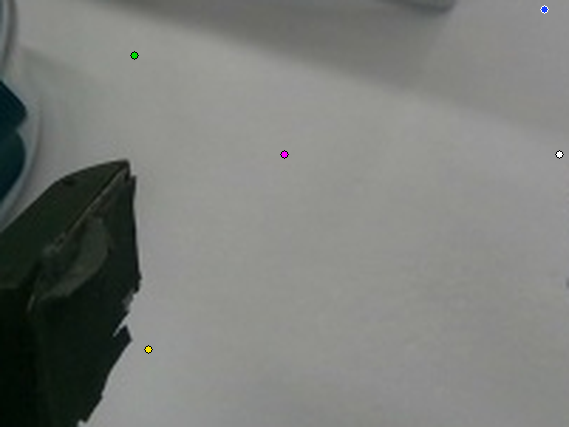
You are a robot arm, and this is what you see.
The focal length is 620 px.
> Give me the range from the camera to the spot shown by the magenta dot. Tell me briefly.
Roughly 21.8 cm.
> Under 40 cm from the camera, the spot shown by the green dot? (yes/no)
yes
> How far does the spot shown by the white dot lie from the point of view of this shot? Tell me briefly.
20.6 cm.
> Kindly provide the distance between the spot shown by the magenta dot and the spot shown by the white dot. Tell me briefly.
Straight line: 9.4 cm.
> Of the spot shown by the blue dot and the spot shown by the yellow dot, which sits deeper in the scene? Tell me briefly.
Looks like the spot shown by the blue dot.
